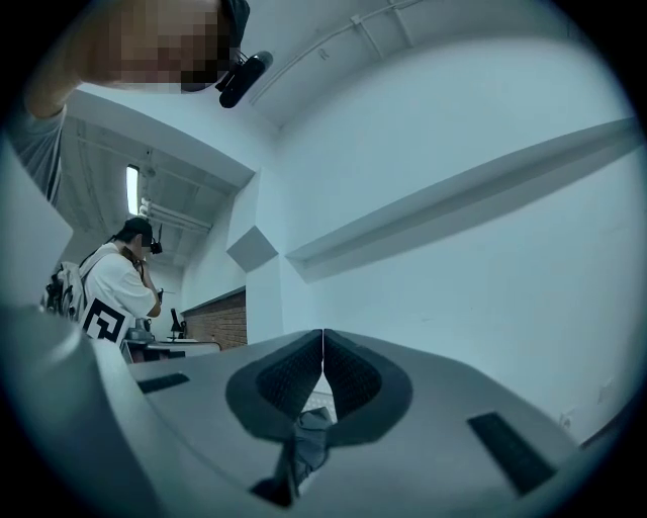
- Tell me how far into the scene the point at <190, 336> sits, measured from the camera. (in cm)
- Around 265.4 centimetres
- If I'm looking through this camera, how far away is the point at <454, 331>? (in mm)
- Around 422 millimetres
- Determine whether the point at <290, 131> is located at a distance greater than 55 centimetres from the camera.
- Yes
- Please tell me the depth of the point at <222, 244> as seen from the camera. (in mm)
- Around 1662 millimetres
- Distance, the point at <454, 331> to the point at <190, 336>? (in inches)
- Around 177.4 inches
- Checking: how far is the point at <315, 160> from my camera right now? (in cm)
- Around 84.1 centimetres
